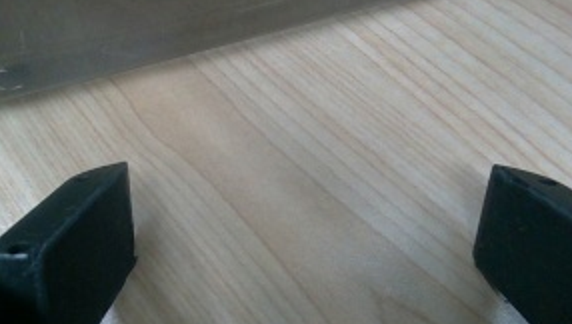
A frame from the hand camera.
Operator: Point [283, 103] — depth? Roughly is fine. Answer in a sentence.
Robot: Looking through the camera, point [283, 103] is about 12 cm away.
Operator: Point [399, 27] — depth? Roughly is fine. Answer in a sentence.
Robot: Looking through the camera, point [399, 27] is about 14 cm away.
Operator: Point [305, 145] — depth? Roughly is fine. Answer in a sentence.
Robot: Looking through the camera, point [305, 145] is about 12 cm away.
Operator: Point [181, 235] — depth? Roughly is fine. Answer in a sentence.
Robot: Looking through the camera, point [181, 235] is about 10 cm away.
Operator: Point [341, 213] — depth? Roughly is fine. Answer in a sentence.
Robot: Looking through the camera, point [341, 213] is about 11 cm away.
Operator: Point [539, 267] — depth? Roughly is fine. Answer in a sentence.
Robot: Looking through the camera, point [539, 267] is about 8 cm away.
